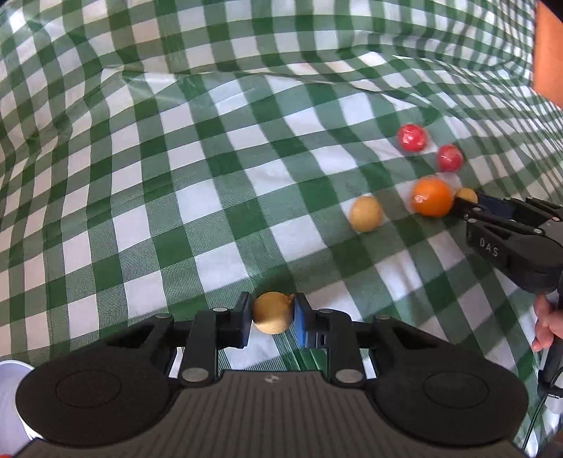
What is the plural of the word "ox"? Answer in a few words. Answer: It is "oxen"
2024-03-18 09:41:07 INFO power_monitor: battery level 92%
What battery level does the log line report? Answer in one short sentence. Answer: The battery level is 92%.
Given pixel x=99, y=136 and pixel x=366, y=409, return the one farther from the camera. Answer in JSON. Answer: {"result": "pixel x=99, y=136"}
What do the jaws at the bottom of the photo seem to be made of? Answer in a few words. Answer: Black plastic
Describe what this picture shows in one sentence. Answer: Two black grippers, one with a hand beside it, are over a green and white checked cloth with several small round fruit-like objects in tan, red and orange.
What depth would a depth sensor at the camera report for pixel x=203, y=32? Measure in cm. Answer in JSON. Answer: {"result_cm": 25.4}
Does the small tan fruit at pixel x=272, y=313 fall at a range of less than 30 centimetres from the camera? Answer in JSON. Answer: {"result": true}
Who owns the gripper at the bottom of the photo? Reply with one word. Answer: Unknown
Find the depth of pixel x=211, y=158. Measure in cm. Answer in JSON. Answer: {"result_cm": 22.3}
